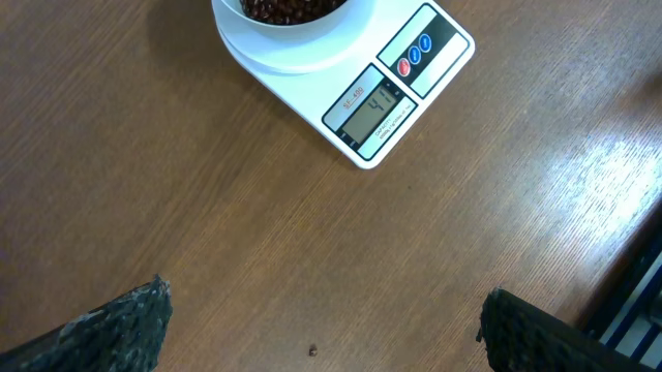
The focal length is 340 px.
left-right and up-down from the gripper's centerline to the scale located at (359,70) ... 0.024 m to the right / 0.035 m up
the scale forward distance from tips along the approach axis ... 0.232 m
